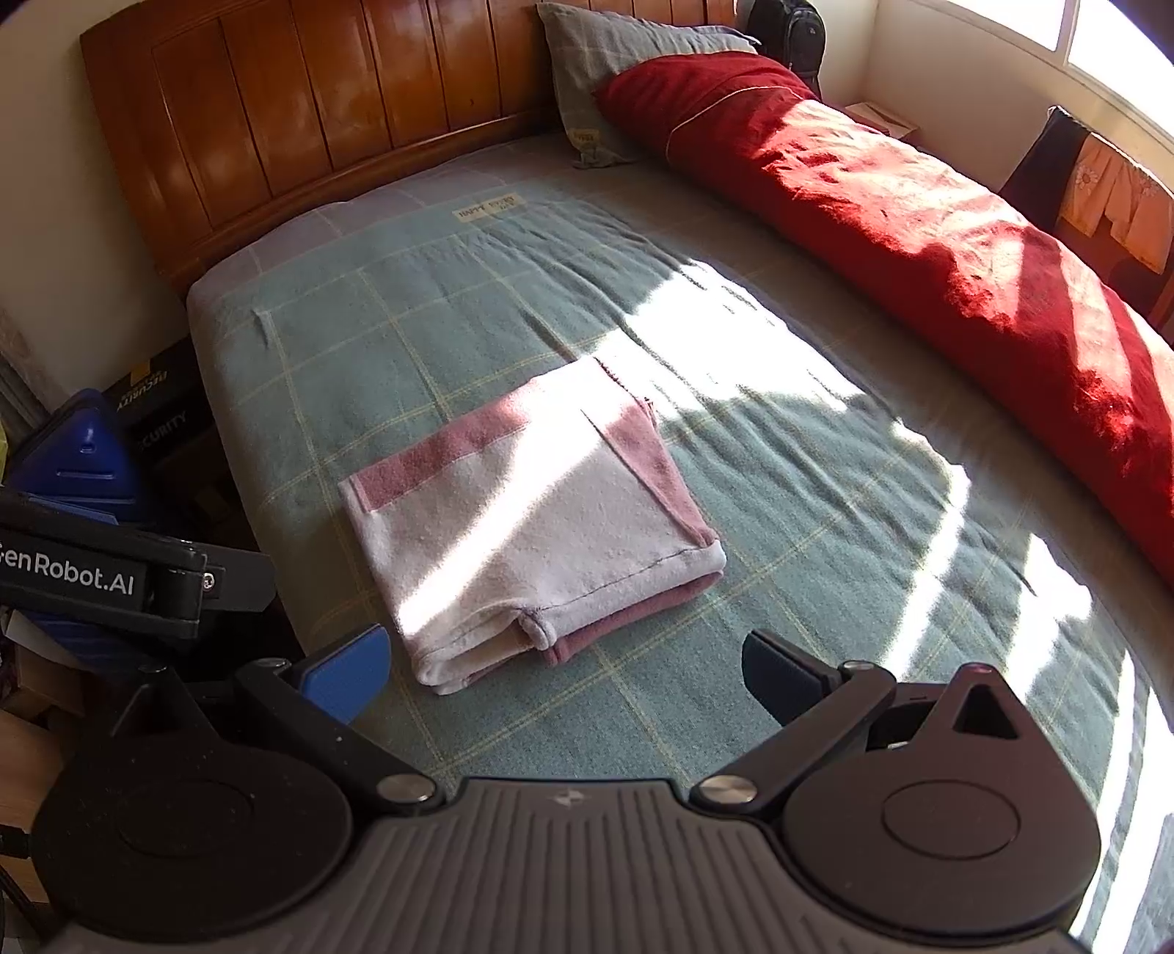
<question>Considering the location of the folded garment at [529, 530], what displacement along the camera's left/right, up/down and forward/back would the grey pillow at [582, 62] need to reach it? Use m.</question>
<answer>0.057 m to the left, then 0.894 m down, then 0.405 m back</answer>
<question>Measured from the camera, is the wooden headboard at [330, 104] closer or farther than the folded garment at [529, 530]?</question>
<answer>farther</answer>
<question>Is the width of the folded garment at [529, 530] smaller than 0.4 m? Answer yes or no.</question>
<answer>yes</answer>
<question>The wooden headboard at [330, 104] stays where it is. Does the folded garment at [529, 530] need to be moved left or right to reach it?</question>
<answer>left</answer>
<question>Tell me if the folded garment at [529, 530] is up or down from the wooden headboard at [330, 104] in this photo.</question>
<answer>down</answer>
